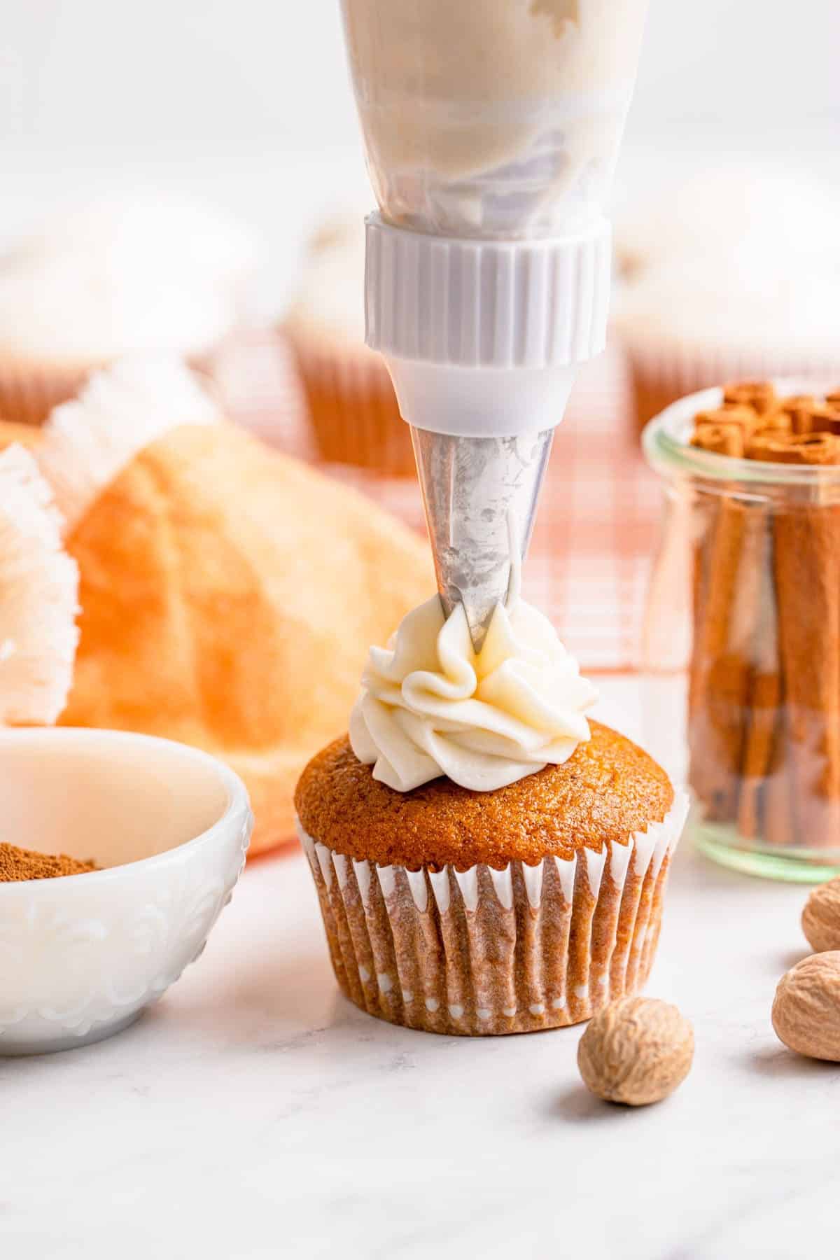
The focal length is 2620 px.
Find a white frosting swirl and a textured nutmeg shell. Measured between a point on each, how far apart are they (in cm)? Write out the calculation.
White frosting swirl: pixel (469, 699), depth ≈ 45.9 cm
Textured nutmeg shell: pixel (636, 1051), depth ≈ 43.6 cm
Difference in the image plane ≈ 6.4 cm
Depth difference = 45.9 - 43.6 = 2.3 cm
Distance = √(difference in the image plane² + depth difference²) = √(6.4² + 2.3²) = 6.8 cm
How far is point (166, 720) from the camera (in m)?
0.553
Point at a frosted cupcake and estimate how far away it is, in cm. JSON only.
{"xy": [485, 836], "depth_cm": 45.3}
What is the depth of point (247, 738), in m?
0.553
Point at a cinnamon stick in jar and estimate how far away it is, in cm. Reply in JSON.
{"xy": [723, 623], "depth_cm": 52.9}
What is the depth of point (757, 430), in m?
0.537
